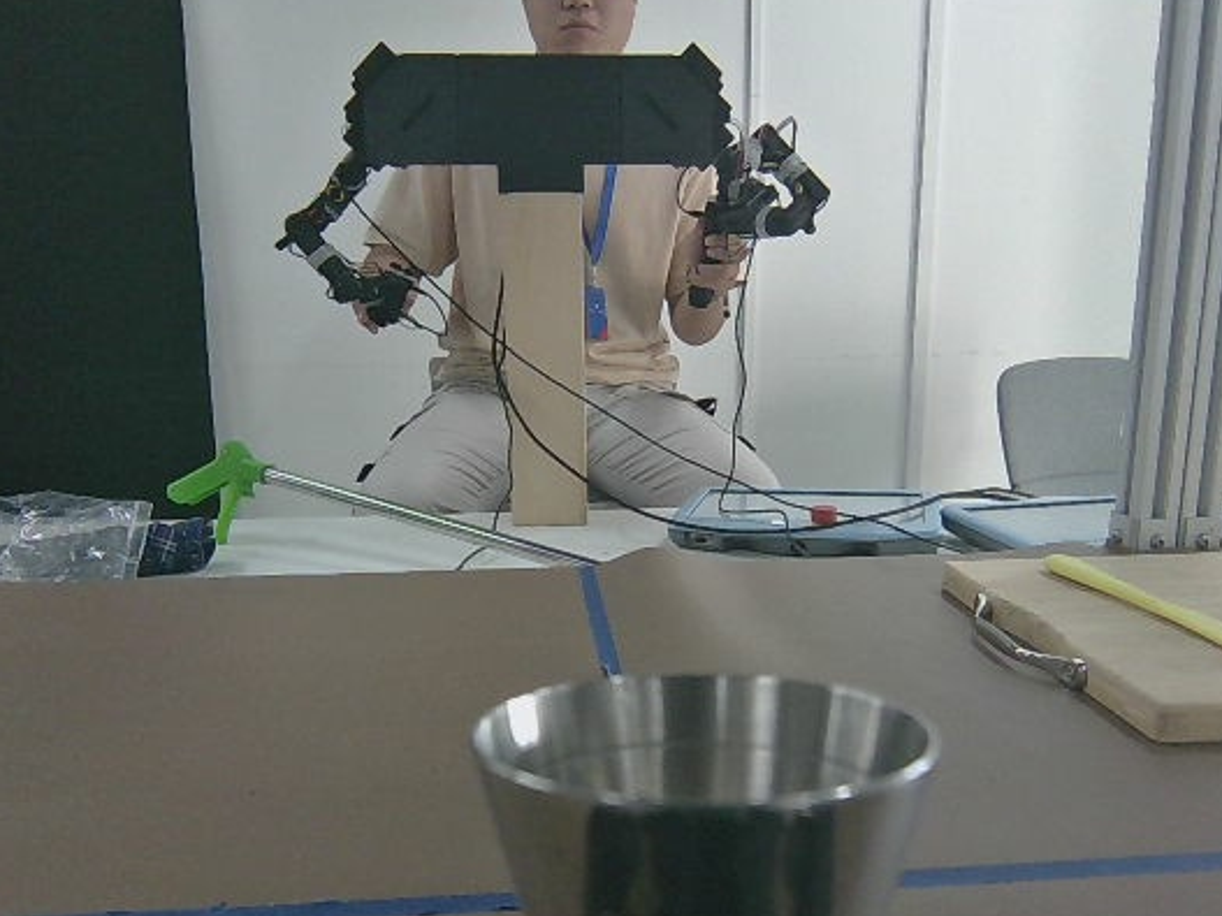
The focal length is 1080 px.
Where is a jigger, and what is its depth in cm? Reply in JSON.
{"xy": [703, 826], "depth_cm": 17.8}
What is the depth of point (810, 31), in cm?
250.3
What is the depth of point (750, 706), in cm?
26.6
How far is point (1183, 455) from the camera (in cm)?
71.3
